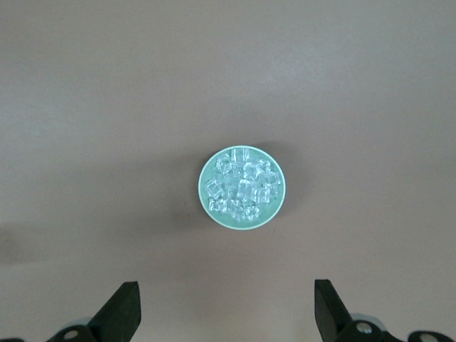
Which way, and how far, should the hand shift sideways to be centered on the dish at pixel column 241, row 188? Answer in a sentence.

The sideways correction needed to align the end effector with the dish at pixel column 241, row 188 is 6 mm to the right.

How far ahead, along the approach direction, is the dish at pixel column 241, row 188 from the gripper fingers? Answer in a sentence.

The forward distance from the fingertips along the gripper's axis to the dish at pixel column 241, row 188 is 307 mm.

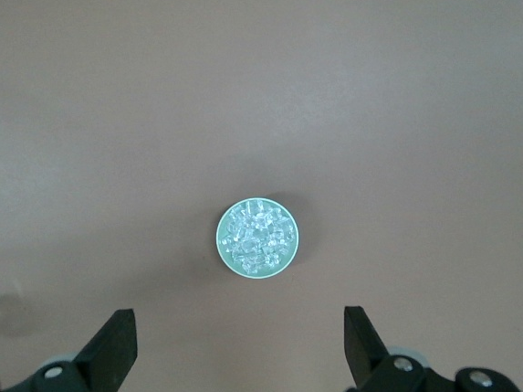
Which way, and how far, should the hand shift sideways to be centered on the ice? Answer in a sentence.

The sideways correction needed to align the end effector with the ice is 6 mm to the right.

How far ahead, along the approach direction, is the pale green dish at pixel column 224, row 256 from the gripper fingers? Answer in a sentence.

The forward distance from the fingertips along the gripper's axis to the pale green dish is 409 mm.

